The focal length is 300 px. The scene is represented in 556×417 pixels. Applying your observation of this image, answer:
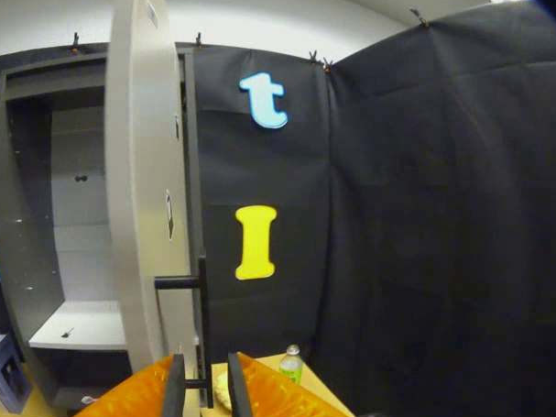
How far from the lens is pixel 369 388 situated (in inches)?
35.54

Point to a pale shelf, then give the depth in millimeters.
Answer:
[81,327], 458 millimeters

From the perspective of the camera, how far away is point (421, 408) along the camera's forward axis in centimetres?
68.7

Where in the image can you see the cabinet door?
[147,161]

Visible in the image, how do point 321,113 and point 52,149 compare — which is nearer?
point 52,149

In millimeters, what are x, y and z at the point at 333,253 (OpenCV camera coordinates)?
(225, 197, 1163)

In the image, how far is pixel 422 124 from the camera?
32.91 inches

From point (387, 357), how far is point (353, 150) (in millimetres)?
857

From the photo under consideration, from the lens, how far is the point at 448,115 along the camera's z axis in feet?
2.46

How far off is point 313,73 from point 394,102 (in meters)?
0.44

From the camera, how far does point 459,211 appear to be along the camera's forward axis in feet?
2.43

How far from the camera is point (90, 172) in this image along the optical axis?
630 millimetres

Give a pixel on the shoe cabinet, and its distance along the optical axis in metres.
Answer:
(26, 235), 0.432 metres

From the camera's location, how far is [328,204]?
3.915 feet

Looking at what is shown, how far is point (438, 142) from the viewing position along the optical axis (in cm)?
79.4

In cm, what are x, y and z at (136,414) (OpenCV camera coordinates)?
(-4.1, 7.7, 6.7)

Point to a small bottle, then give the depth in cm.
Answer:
(292,365), 63.5 cm

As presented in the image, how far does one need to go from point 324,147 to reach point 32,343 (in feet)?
3.90

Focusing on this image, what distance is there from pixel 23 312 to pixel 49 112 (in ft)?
1.82

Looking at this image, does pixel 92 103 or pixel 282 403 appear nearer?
pixel 282 403

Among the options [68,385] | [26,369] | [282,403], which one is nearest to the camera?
[282,403]
